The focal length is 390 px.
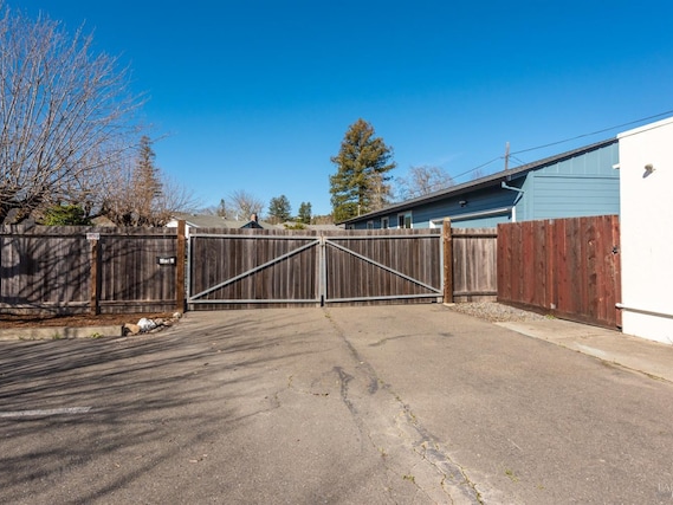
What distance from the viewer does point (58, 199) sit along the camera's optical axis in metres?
8.68

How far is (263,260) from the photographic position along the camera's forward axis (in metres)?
9.33

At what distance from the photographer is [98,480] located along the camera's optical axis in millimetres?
2511

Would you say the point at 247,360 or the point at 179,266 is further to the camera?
the point at 179,266

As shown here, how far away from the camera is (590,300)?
283 inches

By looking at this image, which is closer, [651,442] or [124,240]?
[651,442]

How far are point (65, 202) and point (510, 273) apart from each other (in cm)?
1092

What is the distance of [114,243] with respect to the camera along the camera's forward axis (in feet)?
27.9

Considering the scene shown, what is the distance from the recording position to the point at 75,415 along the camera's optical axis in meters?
3.49

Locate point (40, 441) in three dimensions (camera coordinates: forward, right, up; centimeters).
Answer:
(301, -234, -150)

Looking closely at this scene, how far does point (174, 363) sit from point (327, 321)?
11.2ft

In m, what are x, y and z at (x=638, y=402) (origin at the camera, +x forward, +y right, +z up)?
(3.86, 2.87, -1.43)

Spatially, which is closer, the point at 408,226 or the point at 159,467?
the point at 159,467

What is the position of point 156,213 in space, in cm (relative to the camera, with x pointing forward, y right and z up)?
(2155, -1010, 219)

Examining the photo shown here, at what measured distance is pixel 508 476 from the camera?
265cm

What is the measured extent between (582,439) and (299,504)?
7.54ft

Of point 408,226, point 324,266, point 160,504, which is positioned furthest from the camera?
point 408,226

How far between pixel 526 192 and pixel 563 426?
859cm

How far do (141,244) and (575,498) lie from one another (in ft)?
28.6

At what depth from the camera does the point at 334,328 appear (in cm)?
725

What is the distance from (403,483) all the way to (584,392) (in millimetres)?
2648

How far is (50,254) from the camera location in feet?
26.9

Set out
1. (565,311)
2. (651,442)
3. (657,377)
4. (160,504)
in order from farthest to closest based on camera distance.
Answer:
(565,311) → (657,377) → (651,442) → (160,504)
